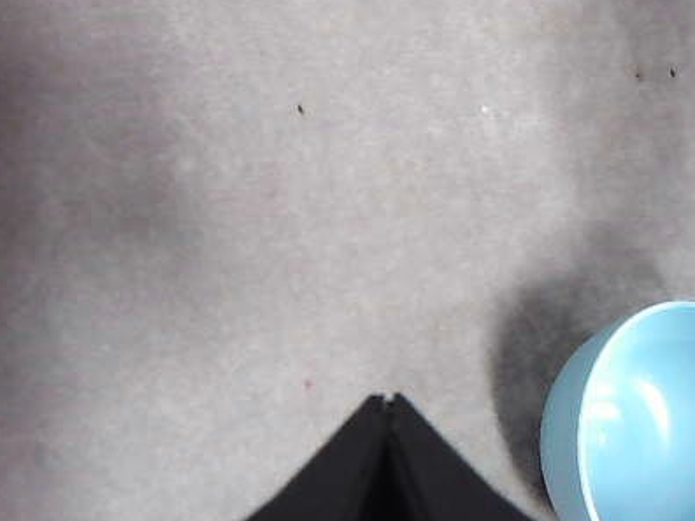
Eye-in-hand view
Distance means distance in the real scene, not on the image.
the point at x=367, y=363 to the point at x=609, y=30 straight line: 8.6 inches.
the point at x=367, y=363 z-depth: 12.6 inches.
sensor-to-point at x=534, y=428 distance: 13.6 inches.
